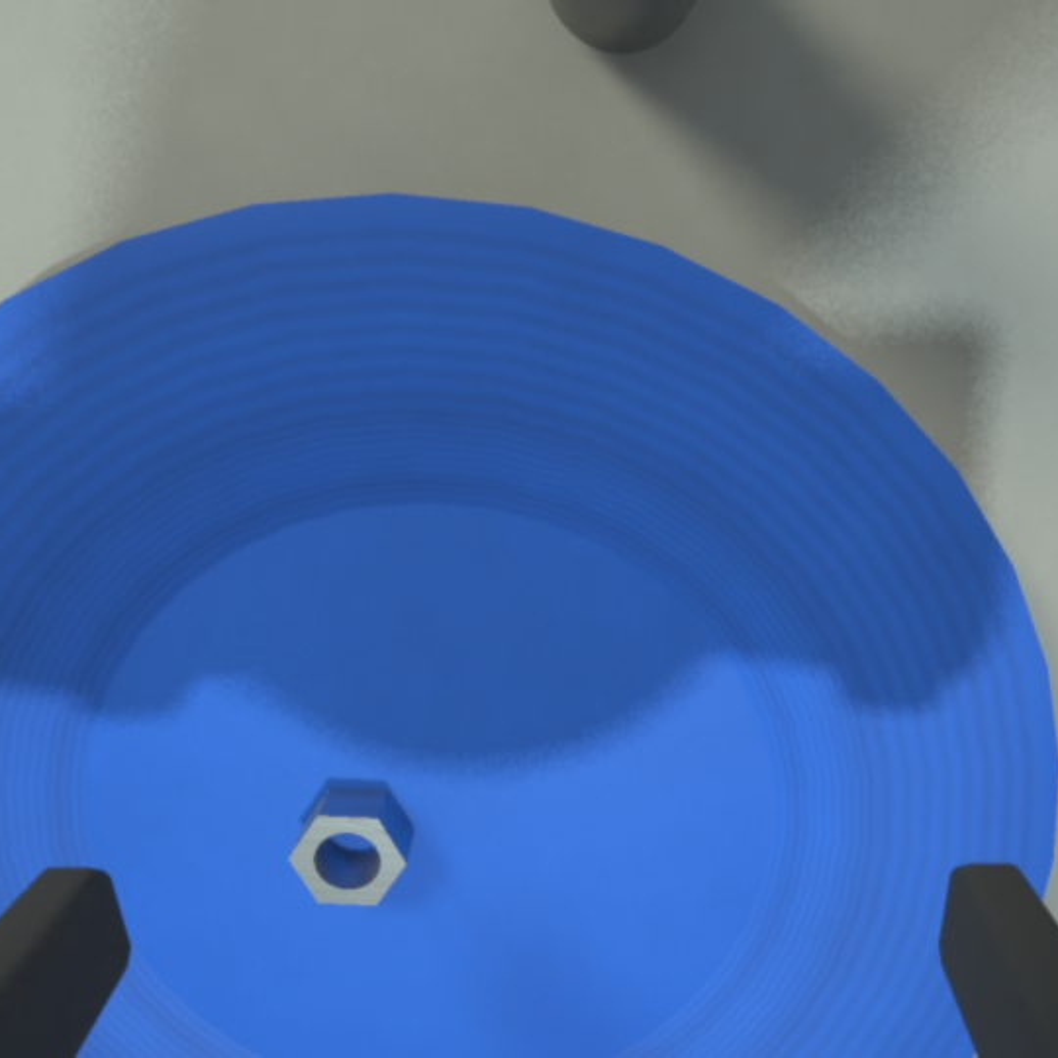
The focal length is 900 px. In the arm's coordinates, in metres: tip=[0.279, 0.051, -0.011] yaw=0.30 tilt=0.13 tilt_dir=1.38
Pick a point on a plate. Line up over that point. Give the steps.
Plate: at (463, 618)
Where the gripper would land: (539, 682)
Error right in the image: about -0.011 m
Error up in the image: about 0.012 m
Image right, in the arm's axes = (cos(yaw), sin(yaw)) = (cos(0.30), sin(0.30)) = (0.955, 0.296)
Image up, in the arm's axes = (-sin(yaw), cos(yaw)) = (-0.296, 0.955)
Move = error right * image right + error up * image up = -0.011 * (0.955, 0.296) + 0.012 * (-0.296, 0.955) = (-0.014, 0.008) m
Goal = tip + move = (0.279, 0.051) + (-0.014, 0.008) = (0.265, 0.059) m
Distance to move = sqrt((-0.014)^2 + 0.008^2) = 0.016 m
Already lined up (within 0.02 m)? 0.016 < 0.02, so yes
